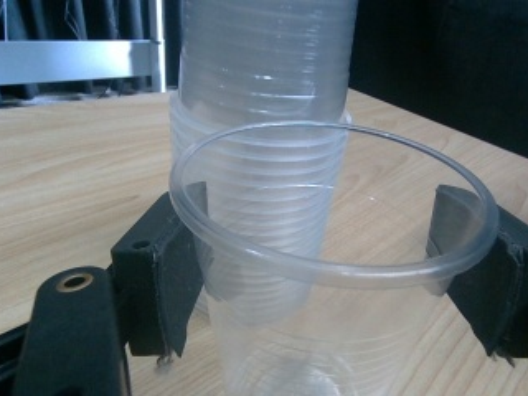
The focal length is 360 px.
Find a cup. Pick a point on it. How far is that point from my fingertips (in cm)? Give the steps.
Where the fingertips would meet: at (319, 218), depth: about 11.2 cm
Cup: at (319, 309), depth: about 6.5 cm
Forward = object depth - fingertip depth = 6.5 - 11.2 = -4.7 cm
Right of the fingertips: about -0.5 cm
Down from the fingertips: about 1.4 cm
Distance = sqrt(forward^2 + right^2 + down^2) = sqrt((-4.7)^2 + (-0.5)^2 + 1.4^2) = 4.9 cm
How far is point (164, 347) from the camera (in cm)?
7.5
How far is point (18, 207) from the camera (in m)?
0.210
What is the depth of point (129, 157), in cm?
27.8
